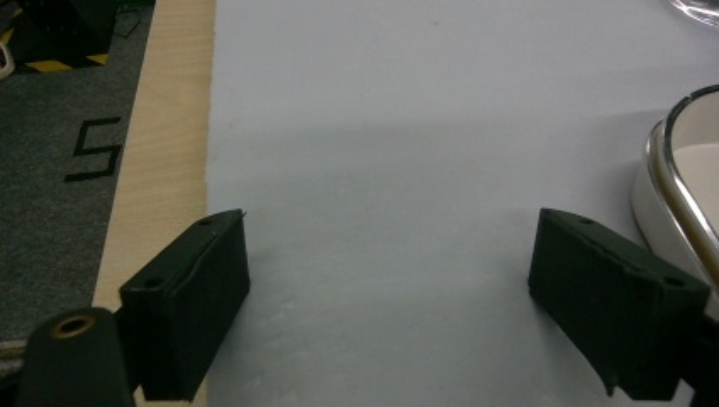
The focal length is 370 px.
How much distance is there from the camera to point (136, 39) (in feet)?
3.718

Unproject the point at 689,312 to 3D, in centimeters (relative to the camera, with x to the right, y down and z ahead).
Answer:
(5.3, 1.7, 5.9)

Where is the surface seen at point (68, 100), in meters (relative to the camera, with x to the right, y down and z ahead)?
(-0.807, -0.286, 1.012)

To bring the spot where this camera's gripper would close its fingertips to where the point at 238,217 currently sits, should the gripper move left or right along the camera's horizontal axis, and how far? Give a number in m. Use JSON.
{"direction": "left", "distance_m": 0.038}

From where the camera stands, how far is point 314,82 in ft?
0.471

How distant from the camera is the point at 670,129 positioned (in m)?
0.097

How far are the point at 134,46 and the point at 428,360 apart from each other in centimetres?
135.3

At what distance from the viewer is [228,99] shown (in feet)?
0.460

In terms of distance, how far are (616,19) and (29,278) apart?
1.035 metres

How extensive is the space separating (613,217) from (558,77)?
2.63 inches

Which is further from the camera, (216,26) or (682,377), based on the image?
(216,26)

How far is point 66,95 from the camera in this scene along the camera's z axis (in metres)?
1.022

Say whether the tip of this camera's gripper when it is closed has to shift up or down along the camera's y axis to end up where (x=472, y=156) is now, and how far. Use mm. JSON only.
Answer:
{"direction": "up", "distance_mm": 23}

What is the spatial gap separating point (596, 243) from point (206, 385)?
0.283ft

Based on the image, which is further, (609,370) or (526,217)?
(526,217)

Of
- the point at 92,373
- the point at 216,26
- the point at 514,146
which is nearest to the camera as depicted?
the point at 92,373

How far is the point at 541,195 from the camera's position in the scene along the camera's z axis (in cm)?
10.1

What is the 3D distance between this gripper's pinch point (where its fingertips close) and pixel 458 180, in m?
0.028

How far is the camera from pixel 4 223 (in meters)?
0.830

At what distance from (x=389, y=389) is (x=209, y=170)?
0.289 ft

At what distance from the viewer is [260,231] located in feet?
0.372

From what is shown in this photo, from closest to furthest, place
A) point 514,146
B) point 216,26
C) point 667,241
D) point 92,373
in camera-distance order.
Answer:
1. point 92,373
2. point 667,241
3. point 514,146
4. point 216,26

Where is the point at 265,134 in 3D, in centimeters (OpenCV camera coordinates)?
(-3.4, -2.5, 13.1)

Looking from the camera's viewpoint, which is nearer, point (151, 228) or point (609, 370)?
point (609, 370)

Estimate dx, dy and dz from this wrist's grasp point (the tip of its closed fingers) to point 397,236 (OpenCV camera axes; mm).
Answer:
(2, 2, -4)

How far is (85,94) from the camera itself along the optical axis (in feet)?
3.356

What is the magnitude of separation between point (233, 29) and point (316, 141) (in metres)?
0.074
